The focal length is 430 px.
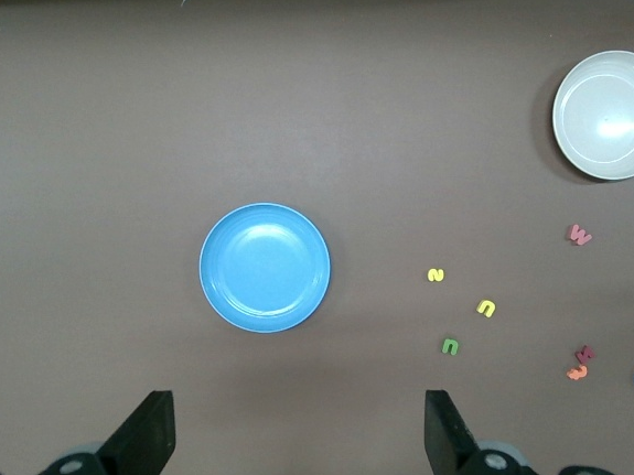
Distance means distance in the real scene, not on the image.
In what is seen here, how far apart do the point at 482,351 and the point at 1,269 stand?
771mm

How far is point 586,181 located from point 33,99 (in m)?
0.874

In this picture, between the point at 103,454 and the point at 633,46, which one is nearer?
the point at 103,454

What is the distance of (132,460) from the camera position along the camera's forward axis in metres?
0.120

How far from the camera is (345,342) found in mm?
681

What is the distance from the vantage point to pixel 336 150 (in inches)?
26.22

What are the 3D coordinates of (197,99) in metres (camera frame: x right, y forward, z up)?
(-0.183, 0.660, 0.212)

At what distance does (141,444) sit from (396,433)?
2.124 feet

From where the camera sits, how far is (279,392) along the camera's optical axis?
2.246 feet

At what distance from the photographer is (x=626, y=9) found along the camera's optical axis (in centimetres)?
65.8

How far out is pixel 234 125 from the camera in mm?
663

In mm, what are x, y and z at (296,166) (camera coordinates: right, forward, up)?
(-32, 667, 110)

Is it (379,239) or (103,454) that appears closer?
(103,454)

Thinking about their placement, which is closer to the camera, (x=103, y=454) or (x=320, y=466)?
(x=103, y=454)

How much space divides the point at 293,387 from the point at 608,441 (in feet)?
1.747

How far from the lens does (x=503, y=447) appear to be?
0.634 meters

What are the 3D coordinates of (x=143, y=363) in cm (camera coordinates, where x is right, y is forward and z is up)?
(-27.4, 68.0, -19.9)

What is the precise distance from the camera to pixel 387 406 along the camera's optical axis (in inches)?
27.06

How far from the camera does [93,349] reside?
0.679 m

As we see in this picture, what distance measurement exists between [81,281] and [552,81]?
2.649ft

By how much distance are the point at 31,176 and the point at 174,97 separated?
25.3cm
